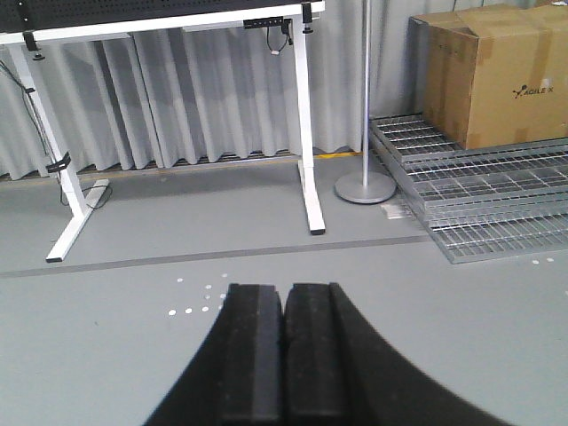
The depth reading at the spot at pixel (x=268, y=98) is 2.3m.
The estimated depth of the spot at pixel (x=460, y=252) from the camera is 1.6m.
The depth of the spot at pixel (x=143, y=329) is 1.4m.
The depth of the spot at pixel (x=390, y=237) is 1.7m.
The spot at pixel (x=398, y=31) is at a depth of 2.3m.
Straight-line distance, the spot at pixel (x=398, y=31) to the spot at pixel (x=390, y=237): 1.2m.
